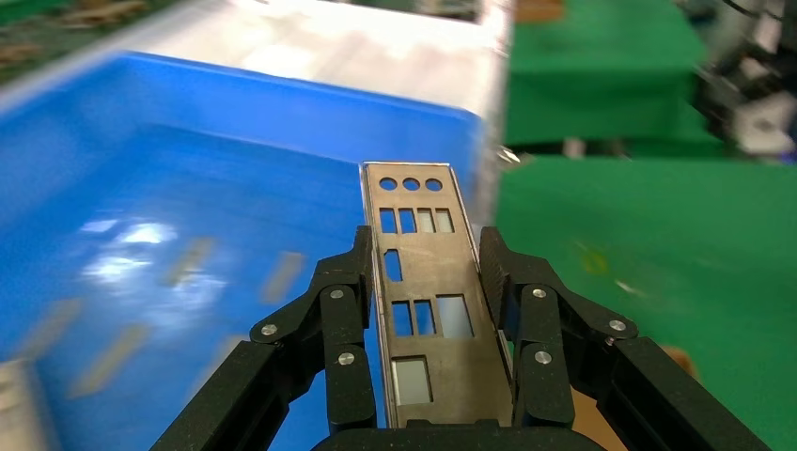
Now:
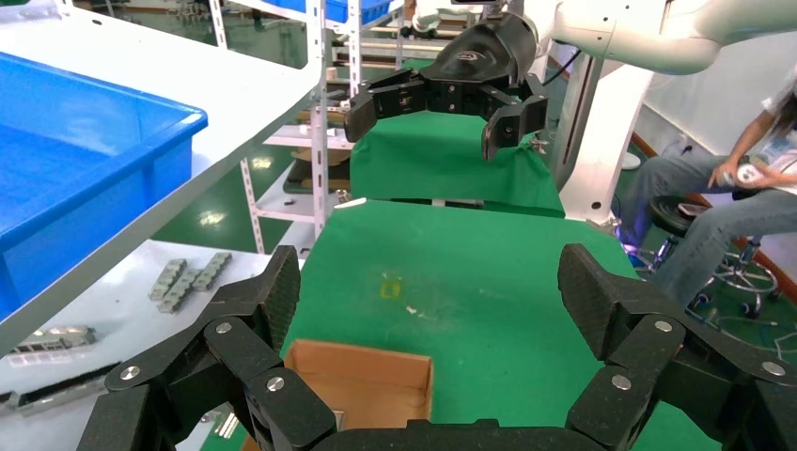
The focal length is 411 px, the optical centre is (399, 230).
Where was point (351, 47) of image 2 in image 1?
out of view
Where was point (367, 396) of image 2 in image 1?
hidden
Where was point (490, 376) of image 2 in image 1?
[743, 367]
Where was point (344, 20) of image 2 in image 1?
out of view
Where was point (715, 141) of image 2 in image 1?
out of view
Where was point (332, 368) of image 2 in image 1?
hidden
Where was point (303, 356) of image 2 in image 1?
hidden
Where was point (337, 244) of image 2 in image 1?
[520, 212]
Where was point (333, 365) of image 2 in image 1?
hidden
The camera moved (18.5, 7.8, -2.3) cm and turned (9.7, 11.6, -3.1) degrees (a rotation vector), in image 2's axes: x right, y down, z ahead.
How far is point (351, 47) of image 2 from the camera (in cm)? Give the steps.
In image 1: out of view, so can't triangulate
Estimated depth ~ 129.5 cm
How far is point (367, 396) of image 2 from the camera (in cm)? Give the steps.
In image 1: hidden, so can't triangulate
Estimated depth ~ 51.8 cm
